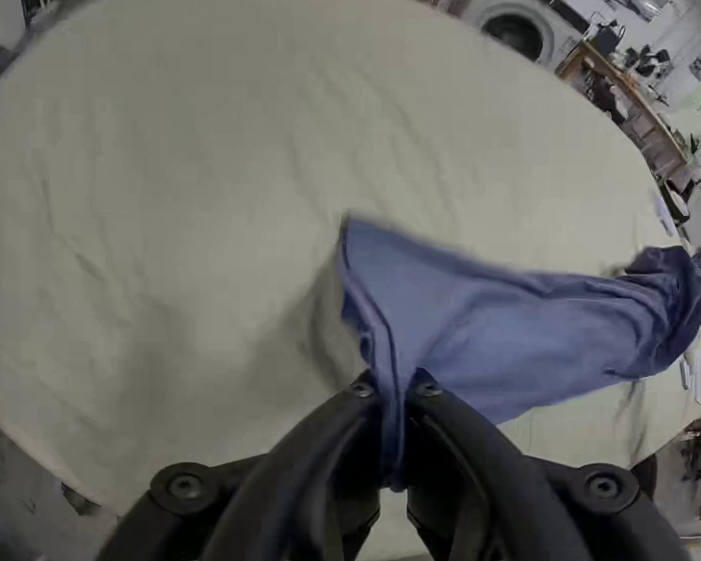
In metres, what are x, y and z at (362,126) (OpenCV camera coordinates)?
(0.010, -0.188, 0.316)

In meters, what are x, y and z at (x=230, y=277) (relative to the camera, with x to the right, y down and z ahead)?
(-0.099, 0.000, 0.226)

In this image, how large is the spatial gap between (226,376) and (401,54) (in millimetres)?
568

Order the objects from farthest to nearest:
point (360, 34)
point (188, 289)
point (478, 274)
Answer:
point (360, 34)
point (478, 274)
point (188, 289)

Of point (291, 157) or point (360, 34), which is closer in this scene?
point (291, 157)

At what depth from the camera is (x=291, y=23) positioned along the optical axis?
0.35m

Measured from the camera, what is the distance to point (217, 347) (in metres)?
0.21

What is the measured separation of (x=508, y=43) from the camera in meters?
0.95

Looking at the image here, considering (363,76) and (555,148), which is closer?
(363,76)

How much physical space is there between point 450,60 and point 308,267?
0.57 m

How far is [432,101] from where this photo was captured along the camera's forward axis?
0.38 metres

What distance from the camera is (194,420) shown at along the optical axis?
7.50 inches

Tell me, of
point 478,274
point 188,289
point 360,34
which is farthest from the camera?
point 360,34

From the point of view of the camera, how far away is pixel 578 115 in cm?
63.1

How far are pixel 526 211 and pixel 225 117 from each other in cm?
42.0

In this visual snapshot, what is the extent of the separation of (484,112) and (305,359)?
50.2 cm

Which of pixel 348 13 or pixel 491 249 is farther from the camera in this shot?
pixel 348 13

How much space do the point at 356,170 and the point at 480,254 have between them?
0.564 ft

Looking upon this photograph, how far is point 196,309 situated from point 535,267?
0.39 meters

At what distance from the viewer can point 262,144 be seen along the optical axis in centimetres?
26.7

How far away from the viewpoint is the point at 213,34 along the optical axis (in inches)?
11.62

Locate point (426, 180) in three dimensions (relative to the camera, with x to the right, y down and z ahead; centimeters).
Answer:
(9.0, -11.9, 31.8)

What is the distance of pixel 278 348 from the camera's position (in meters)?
0.23
